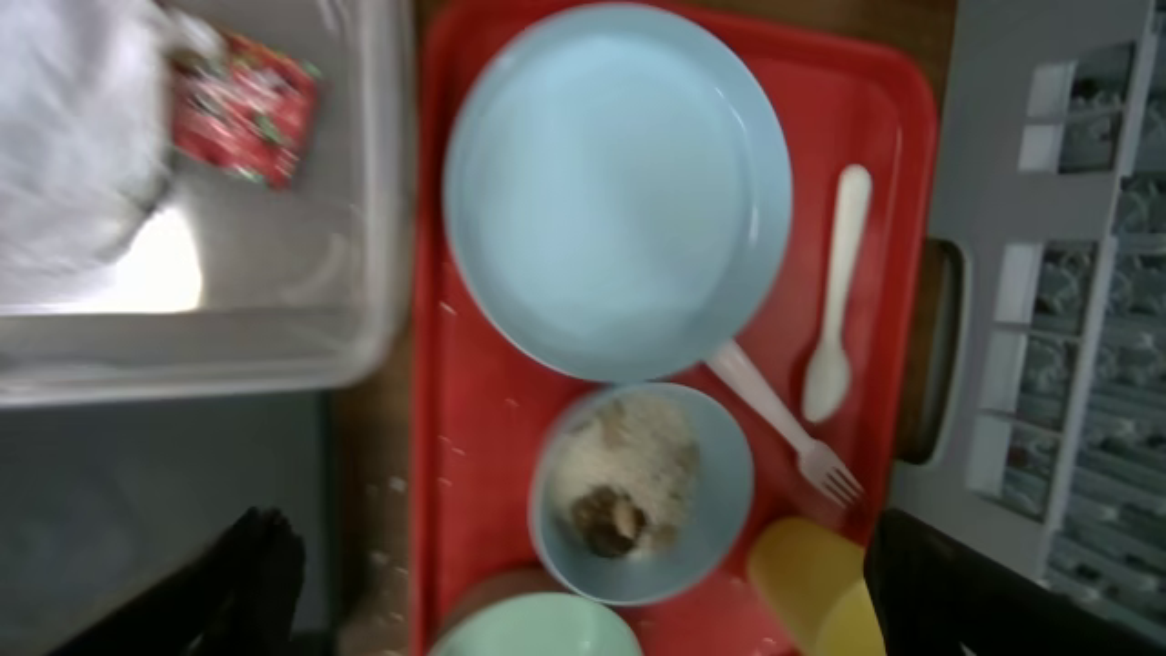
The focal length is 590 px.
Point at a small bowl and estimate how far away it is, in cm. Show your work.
Location: (622, 582)
Edges: (614, 603), (669, 384)
Span in the image = √((669 − 614)² + (603 − 384)²) = 226 px
Real span ≈ 11.8 cm
Depth = focal length × real span ÷ span in the image = 590 × 11.8 ÷ 226 = 30.8 cm
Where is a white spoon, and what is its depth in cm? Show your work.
Location: (828, 374)
Edges: (821, 419), (863, 168)
Span in the image = √((863 − 821)² + (419 − 168)²) = 254 px
Real span ≈ 15.5 cm
Depth = focal length × real span ÷ span in the image = 590 × 15.5 ÷ 254 = 36.0 cm
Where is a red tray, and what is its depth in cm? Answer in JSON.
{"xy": [848, 92], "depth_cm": 34.4}
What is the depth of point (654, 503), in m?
0.332
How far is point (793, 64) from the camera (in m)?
0.330
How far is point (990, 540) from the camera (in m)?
0.348
